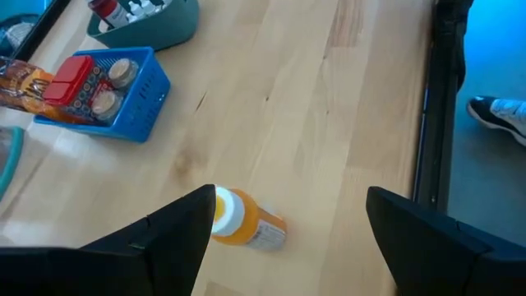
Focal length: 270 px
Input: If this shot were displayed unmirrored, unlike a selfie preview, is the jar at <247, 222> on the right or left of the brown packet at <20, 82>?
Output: right
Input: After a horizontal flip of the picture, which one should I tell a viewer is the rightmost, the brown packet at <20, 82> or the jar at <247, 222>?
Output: the brown packet
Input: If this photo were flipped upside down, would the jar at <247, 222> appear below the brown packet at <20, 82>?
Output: no
